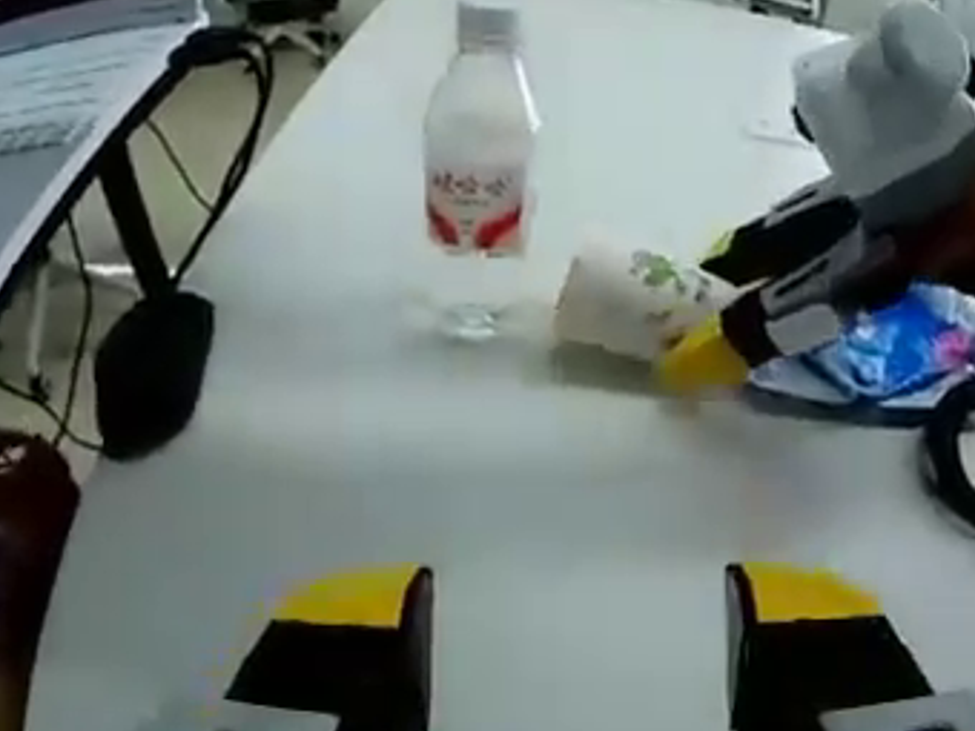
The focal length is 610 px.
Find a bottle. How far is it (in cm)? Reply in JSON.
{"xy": [480, 170], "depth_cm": 25.1}
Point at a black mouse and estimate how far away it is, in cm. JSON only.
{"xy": [156, 368], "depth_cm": 25.1}
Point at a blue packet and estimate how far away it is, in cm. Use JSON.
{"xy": [890, 345], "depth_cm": 34.0}
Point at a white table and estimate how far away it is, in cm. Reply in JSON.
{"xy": [589, 84], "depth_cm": 61.9}
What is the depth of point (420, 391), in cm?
29.3
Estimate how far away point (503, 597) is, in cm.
22.1
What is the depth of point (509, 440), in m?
0.280
